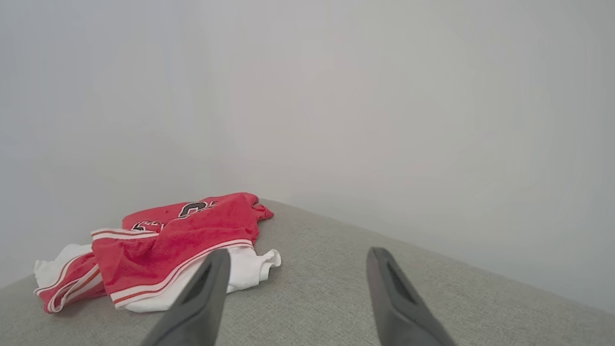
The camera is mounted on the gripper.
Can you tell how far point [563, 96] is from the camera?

396 mm

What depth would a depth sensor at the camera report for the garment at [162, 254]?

361 mm

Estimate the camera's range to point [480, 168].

472 mm

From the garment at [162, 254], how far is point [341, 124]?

371 mm

